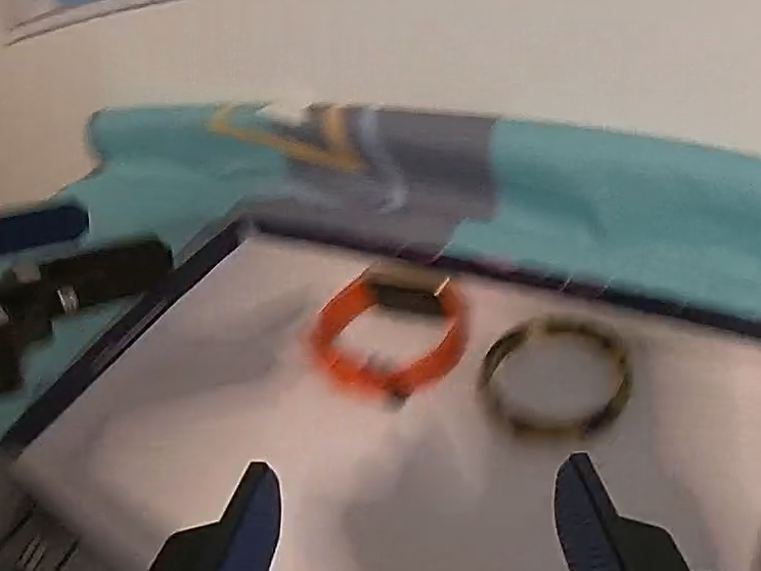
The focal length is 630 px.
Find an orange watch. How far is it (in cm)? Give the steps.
Location: (413, 292)
Opposite edges: (331, 377), (456, 286)
Size in the image = sqrt((456 - 331)^2 + (377 - 286)^2) = 155 px
True size ≈ 6.7 cm
Distance = focal length * true size / size in the image = 630 * 6.7 / 155 = 27.2 cm
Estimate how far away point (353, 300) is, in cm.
29.4
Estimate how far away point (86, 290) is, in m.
0.15
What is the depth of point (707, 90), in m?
0.28
